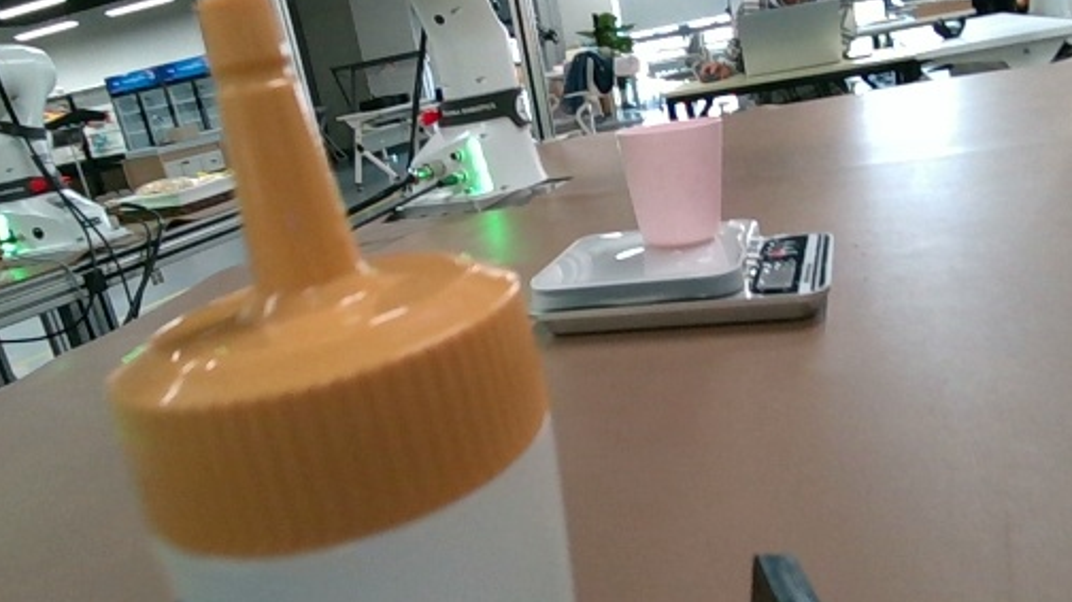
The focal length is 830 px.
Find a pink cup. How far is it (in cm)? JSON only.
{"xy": [673, 160], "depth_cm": 55.9}
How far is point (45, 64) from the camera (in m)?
1.575
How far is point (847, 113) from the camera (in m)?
1.419
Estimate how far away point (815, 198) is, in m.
0.827
